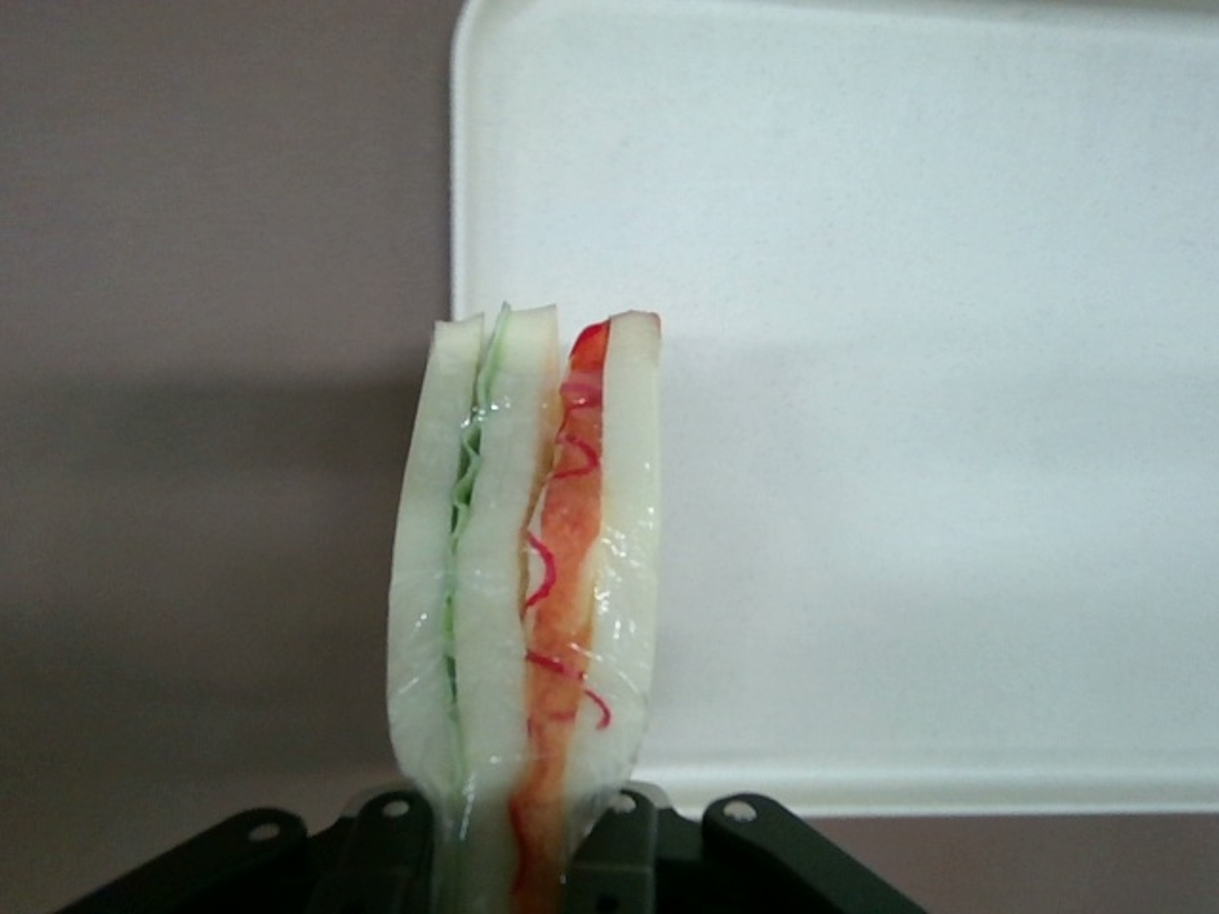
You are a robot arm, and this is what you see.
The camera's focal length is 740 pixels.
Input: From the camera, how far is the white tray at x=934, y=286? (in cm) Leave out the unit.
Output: 22.9
